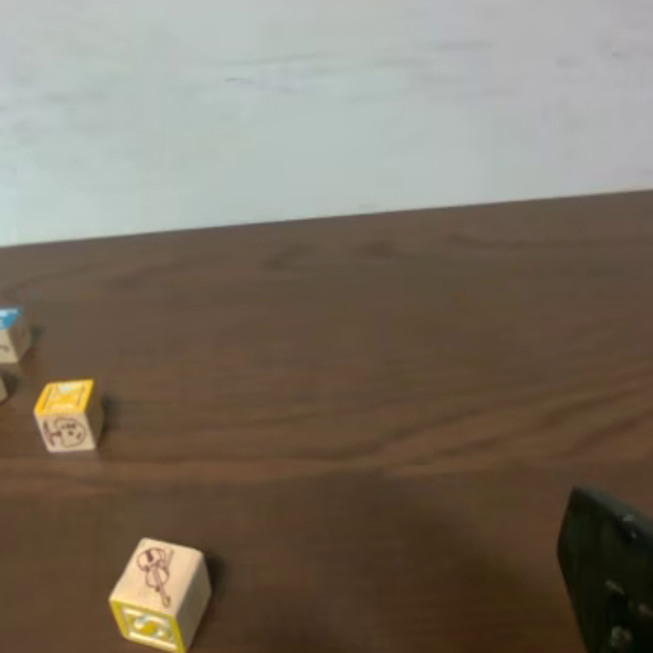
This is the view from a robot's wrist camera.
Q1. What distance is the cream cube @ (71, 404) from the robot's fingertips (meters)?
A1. Roughly 0.273 m

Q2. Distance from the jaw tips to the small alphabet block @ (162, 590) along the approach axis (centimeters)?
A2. Roughly 10.3 cm

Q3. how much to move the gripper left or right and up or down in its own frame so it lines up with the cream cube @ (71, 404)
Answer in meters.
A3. Left by 0.104 m / down by 0.117 m

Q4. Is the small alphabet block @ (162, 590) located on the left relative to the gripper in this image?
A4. Yes

